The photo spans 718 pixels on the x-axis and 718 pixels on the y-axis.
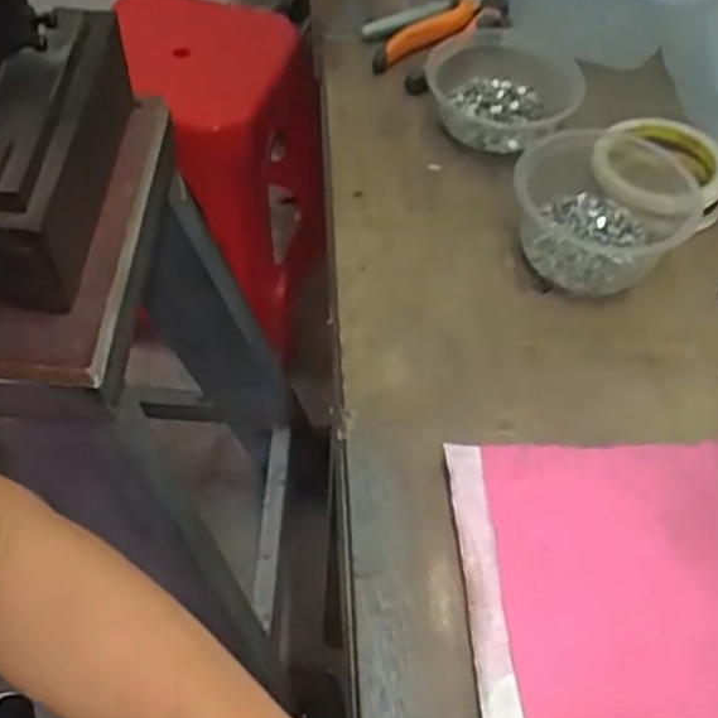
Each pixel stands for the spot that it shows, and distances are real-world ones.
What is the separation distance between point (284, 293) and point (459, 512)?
34.03 inches

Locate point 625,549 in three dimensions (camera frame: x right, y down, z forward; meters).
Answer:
(0.142, 0.102, 0.415)

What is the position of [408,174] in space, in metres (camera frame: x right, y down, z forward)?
(0.035, -0.131, 0.595)

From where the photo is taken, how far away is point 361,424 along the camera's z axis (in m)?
0.468

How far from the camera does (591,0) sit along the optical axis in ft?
2.196

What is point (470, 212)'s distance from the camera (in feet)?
1.886

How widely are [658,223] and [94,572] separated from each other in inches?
16.95

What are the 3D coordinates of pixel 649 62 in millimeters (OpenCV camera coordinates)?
(243, -246, 705)

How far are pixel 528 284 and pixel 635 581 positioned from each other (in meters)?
0.214

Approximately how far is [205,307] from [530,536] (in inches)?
24.56

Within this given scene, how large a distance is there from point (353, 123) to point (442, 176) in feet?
0.280

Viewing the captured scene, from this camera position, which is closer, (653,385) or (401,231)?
(653,385)

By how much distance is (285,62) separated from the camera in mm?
1133

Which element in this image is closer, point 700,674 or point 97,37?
point 700,674

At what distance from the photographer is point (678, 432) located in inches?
18.92

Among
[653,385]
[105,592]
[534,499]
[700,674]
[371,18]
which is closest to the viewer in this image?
[105,592]

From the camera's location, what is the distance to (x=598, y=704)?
0.365m

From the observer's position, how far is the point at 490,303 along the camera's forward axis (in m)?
0.529

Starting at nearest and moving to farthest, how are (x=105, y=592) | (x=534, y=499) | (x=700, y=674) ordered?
(x=105, y=592), (x=700, y=674), (x=534, y=499)

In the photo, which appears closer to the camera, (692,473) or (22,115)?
(692,473)

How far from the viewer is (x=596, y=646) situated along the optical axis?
384 mm

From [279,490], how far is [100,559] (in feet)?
2.329

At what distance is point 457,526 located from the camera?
0.418m
